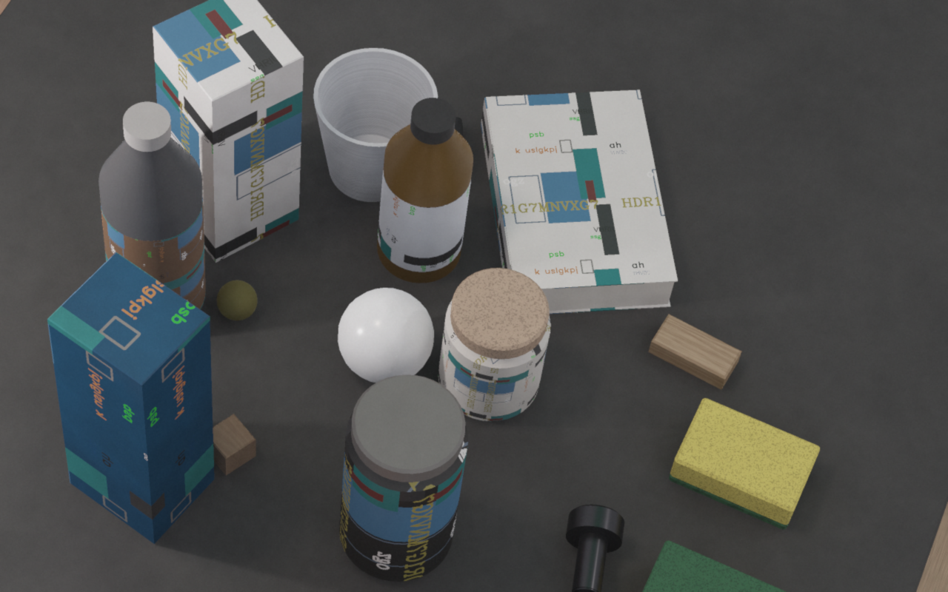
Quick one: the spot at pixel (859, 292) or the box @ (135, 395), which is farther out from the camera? the spot at pixel (859, 292)
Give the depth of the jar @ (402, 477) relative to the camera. 1.41 m
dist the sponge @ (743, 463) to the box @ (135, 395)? 0.44 m
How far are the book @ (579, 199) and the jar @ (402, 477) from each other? 0.34 m
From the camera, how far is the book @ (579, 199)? 1.67 m
